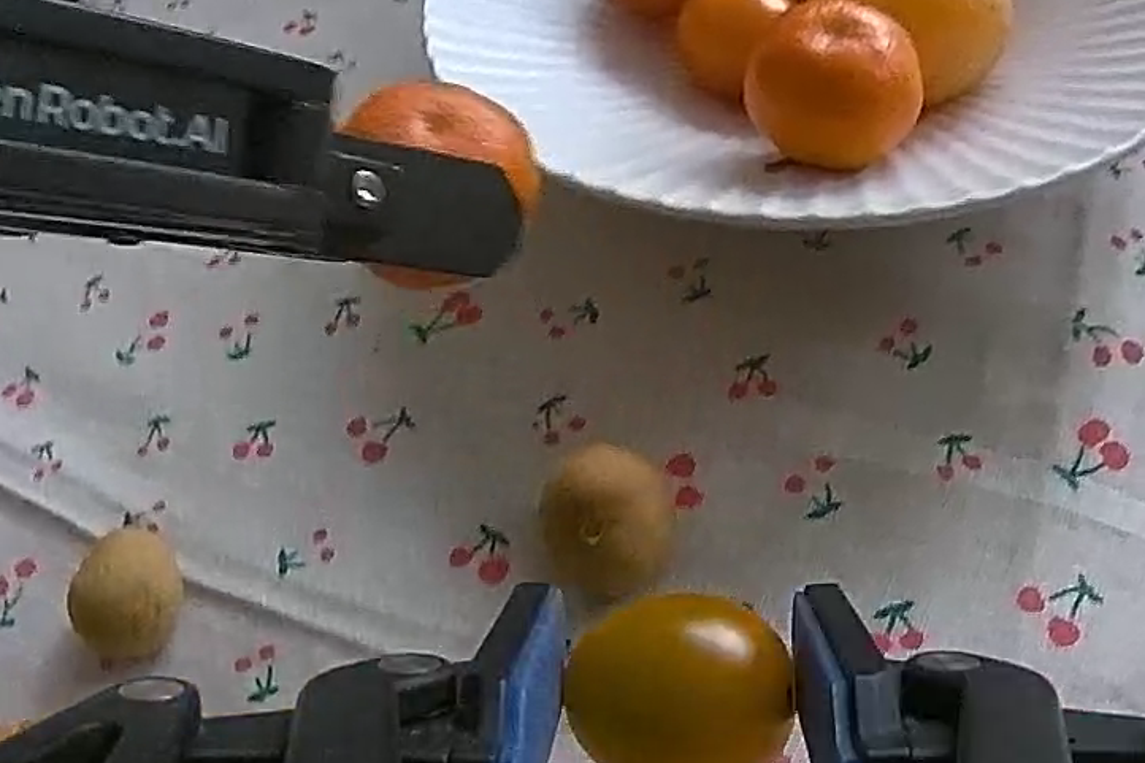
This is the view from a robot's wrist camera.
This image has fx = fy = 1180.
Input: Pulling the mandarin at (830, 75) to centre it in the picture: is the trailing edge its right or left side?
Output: right
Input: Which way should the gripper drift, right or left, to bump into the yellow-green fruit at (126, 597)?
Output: left
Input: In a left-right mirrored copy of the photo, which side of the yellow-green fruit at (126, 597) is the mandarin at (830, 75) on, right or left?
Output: left
